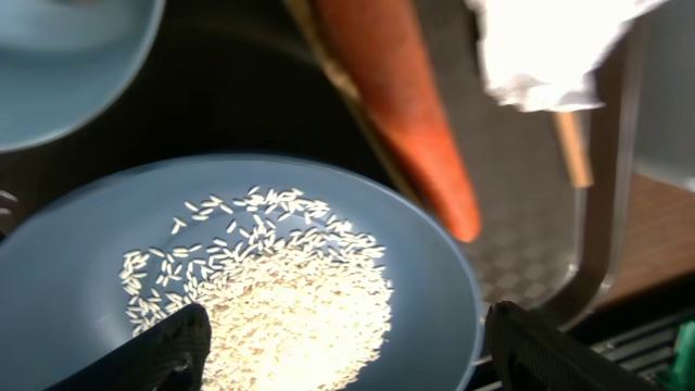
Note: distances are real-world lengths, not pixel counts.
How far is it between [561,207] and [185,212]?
0.196m

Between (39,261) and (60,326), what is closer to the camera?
(39,261)

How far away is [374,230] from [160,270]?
10.5 centimetres

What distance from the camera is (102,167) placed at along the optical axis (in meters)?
0.146

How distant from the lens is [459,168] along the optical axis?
15.9cm

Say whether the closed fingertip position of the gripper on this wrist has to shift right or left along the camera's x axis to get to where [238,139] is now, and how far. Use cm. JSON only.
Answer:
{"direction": "left", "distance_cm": 4.7}

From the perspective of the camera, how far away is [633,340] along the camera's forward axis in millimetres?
238

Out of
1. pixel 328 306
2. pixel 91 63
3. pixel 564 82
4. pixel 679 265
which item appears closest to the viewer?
pixel 91 63

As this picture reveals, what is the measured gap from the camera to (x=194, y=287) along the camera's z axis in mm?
174

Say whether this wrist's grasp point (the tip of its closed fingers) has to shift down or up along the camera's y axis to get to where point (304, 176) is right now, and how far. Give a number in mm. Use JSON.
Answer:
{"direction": "up", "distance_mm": 42}

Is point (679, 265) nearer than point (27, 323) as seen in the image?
No

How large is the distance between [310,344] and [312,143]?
114 millimetres

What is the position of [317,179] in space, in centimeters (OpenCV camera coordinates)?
(-1.4, -0.7, 15.5)

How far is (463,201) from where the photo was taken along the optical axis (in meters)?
0.164

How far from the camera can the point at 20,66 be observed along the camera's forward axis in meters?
0.122

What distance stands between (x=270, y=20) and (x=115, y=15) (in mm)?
54

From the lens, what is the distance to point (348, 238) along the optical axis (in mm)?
178

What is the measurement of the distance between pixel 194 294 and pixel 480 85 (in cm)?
16.9

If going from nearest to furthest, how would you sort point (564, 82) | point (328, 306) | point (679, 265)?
point (564, 82) → point (328, 306) → point (679, 265)

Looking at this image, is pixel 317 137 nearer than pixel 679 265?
Yes

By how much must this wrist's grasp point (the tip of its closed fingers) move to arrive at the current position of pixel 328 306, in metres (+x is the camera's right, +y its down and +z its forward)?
(-0.011, 0.026, 0.094)

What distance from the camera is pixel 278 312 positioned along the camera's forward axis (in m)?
0.185

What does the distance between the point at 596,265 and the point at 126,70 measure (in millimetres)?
275

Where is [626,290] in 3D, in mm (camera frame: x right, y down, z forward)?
(191, 65, 242)

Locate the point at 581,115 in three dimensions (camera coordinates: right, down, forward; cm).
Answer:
(11.3, -3.9, 17.1)

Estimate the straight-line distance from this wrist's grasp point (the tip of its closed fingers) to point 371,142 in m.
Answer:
0.087

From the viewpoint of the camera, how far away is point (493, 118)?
0.543 ft
